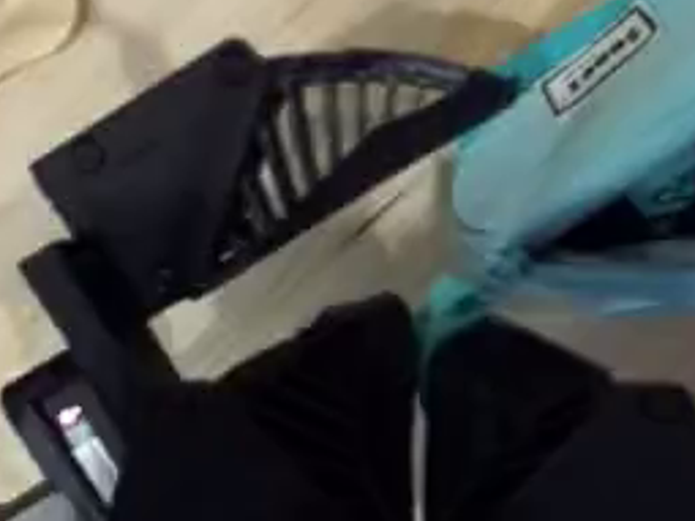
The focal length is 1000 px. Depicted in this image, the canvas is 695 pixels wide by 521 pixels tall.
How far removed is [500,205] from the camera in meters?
0.267

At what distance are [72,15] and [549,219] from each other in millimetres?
189

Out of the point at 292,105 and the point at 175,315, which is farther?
the point at 175,315

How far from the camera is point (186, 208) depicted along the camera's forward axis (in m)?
0.206

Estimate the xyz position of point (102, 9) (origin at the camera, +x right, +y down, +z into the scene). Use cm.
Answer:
(-8.2, -8.5, 34.2)

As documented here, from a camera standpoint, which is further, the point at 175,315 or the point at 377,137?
the point at 175,315

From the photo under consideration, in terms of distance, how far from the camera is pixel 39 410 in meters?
0.193

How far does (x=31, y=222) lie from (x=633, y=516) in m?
0.292

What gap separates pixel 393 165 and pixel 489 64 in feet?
0.303

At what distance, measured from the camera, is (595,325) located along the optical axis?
30.5cm

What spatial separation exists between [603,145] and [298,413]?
0.122 meters

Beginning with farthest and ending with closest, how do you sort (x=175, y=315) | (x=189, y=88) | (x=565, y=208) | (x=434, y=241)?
(x=175, y=315) → (x=434, y=241) → (x=565, y=208) → (x=189, y=88)

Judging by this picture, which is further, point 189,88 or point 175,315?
point 175,315

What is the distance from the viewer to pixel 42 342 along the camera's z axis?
0.370m

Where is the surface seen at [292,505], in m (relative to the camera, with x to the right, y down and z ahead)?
(-0.006, 0.029, 0.118)

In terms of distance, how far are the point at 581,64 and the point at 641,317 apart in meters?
0.087

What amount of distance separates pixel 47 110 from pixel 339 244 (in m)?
0.115

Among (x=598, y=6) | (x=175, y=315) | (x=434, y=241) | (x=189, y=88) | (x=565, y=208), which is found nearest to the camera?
(x=189, y=88)

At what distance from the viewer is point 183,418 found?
0.446 feet

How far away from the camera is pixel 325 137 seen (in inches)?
8.54

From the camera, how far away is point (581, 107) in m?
0.247

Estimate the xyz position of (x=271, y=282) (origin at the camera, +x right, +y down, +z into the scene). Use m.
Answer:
(-0.025, 0.007, 0.337)

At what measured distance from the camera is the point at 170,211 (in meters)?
0.207
